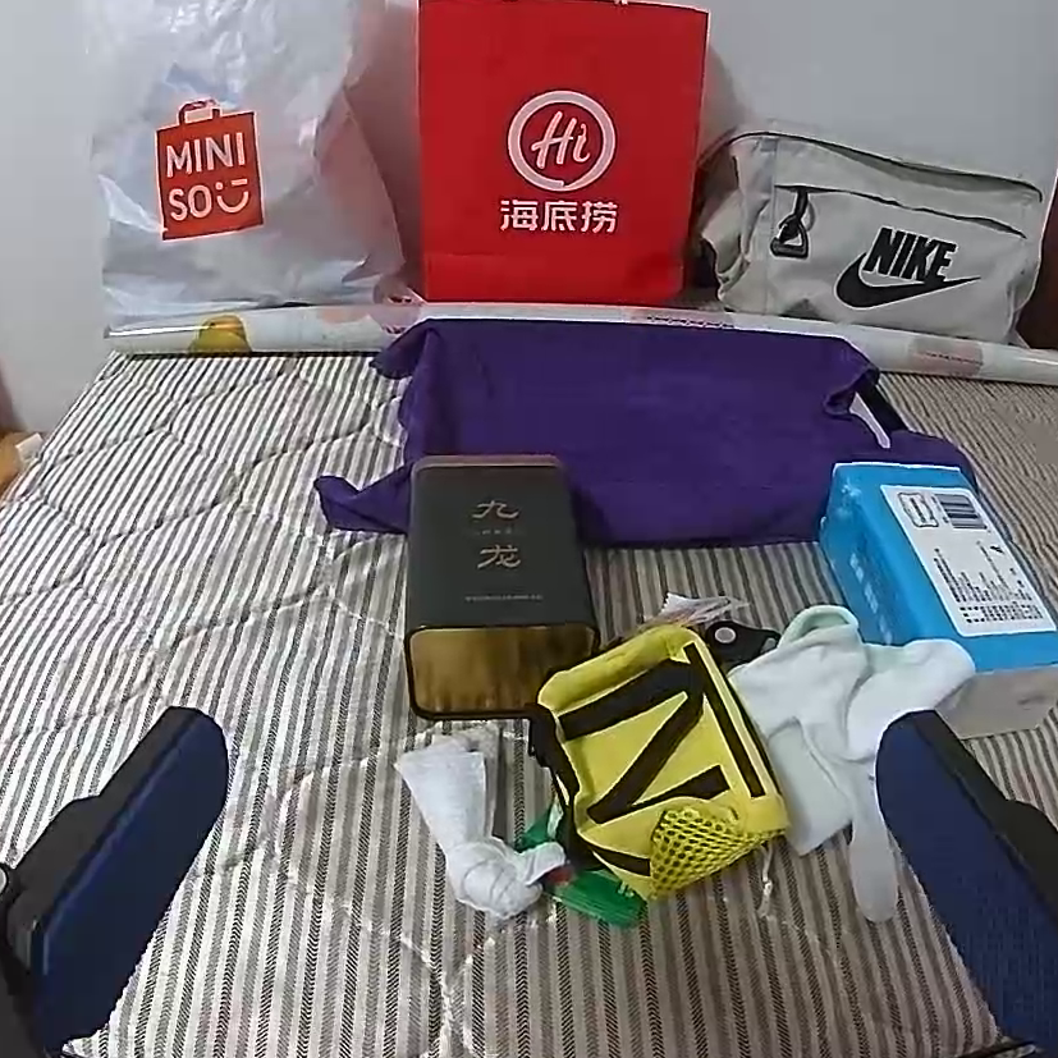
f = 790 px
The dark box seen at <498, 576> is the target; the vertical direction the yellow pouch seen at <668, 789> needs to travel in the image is up.
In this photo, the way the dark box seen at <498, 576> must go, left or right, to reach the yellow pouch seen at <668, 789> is right.
